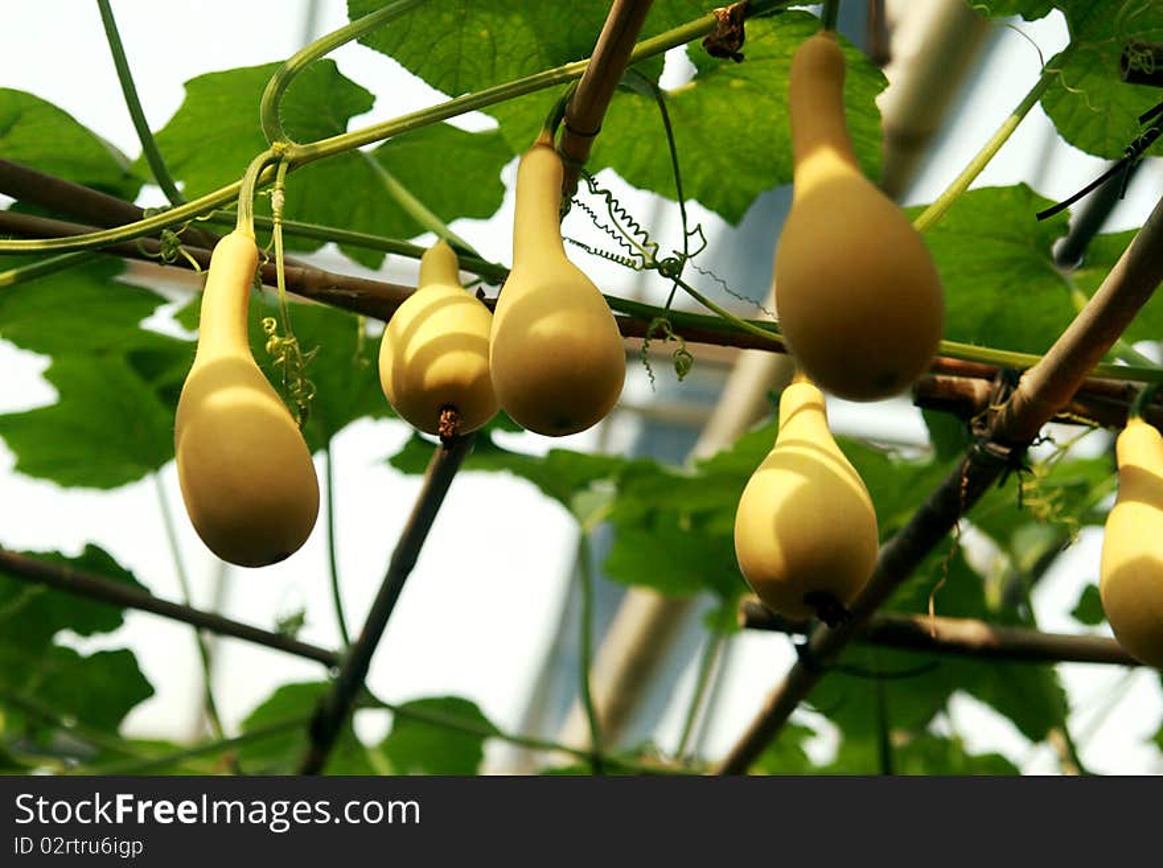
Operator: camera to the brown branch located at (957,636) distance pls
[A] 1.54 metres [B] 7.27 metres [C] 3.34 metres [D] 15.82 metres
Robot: A
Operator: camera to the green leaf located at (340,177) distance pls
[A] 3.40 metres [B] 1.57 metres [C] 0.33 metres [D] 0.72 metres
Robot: B
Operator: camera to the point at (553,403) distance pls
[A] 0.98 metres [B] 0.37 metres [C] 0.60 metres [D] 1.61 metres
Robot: A
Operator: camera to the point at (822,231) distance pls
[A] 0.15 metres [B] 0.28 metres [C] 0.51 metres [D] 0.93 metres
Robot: D
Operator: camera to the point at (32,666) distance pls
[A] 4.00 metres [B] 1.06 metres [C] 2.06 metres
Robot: C
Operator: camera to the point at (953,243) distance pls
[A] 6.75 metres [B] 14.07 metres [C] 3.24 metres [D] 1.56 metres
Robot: D
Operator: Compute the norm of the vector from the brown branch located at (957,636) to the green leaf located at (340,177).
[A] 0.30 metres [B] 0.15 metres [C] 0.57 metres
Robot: C
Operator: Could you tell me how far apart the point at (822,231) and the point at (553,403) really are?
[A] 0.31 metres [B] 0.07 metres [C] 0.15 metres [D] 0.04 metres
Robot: C
